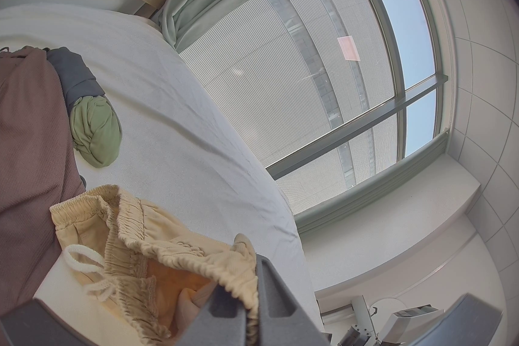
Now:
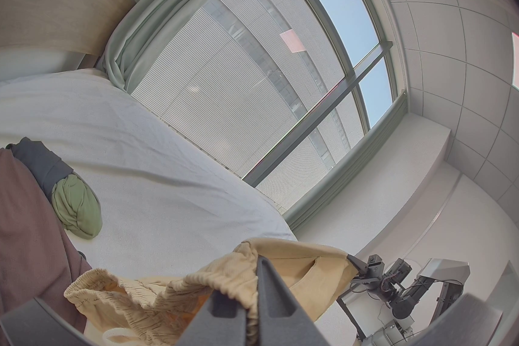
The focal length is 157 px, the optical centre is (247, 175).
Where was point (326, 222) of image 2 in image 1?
[330, 239]
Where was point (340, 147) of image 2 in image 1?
[366, 169]
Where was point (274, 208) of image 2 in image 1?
[288, 206]
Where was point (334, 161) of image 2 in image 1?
[355, 180]
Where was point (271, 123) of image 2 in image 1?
[307, 123]
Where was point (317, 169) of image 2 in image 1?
[337, 183]
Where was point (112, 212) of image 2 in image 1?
[133, 148]
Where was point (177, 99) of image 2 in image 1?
[222, 73]
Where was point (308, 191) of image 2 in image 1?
[322, 202]
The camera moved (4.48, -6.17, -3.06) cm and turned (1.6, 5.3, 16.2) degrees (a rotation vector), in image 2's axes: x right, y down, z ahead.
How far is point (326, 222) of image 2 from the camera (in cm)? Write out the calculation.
Same point in image 1: (330, 239)
Lens distortion: too large to triangulate
Depth by eye ≈ 194.7 cm
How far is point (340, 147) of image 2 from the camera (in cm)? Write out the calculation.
Same point in image 1: (366, 169)
Lens distortion: too large to triangulate
Depth by eye ≈ 178.6 cm
